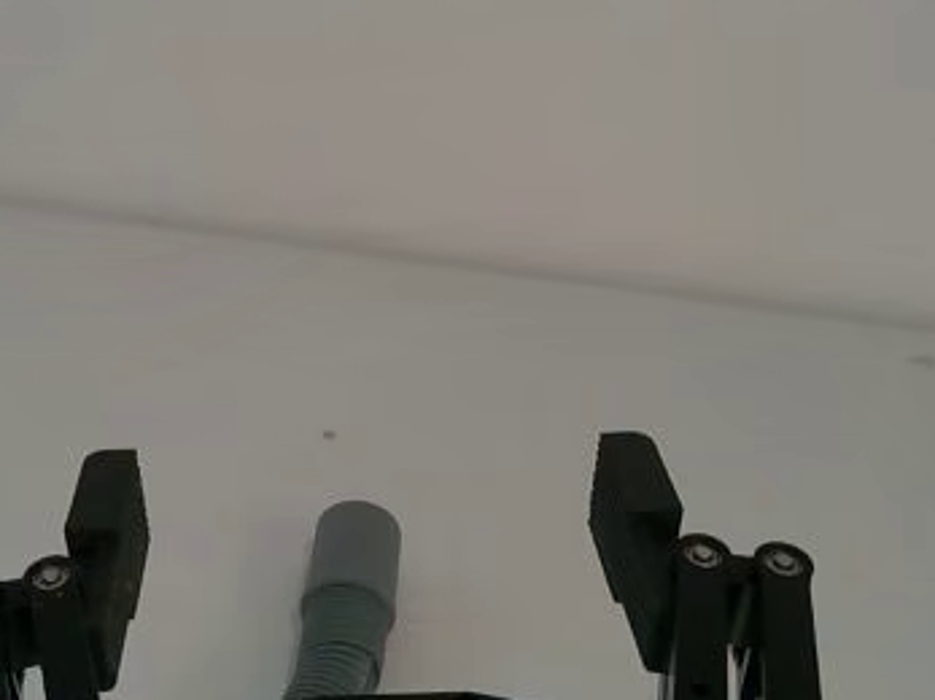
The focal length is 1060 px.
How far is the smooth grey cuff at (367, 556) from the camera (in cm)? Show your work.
Physical size ≈ 2.6 cm
Edge pixels: (314, 547), (396, 562)
Size in the image = √((396 − 314)² + (562 − 547)²) = 83 px
Distance from the camera = focal length × physical size ÷ size in the image = 1060 × 2.6 ÷ 83 = 33.2 cm
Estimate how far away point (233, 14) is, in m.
0.513
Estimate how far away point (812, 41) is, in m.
0.449
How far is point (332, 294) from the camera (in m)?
0.513
